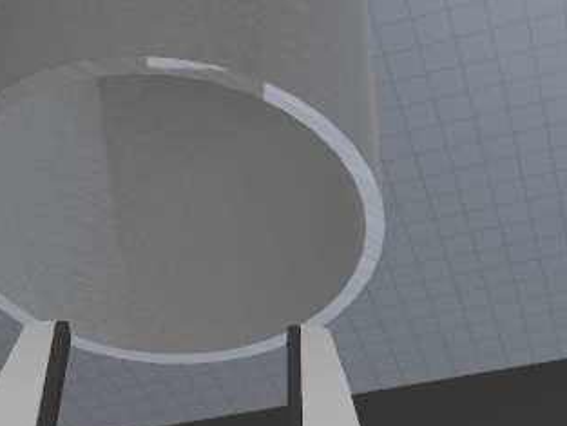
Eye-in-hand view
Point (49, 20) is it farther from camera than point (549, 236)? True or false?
false
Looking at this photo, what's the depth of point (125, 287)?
approximately 206 millimeters
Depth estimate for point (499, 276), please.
approximately 318 millimeters
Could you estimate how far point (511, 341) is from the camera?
approximately 342 millimeters
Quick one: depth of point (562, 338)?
approximately 340 millimeters
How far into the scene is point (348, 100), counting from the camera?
approximately 164 millimeters
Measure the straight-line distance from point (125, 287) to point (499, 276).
approximately 148 millimeters
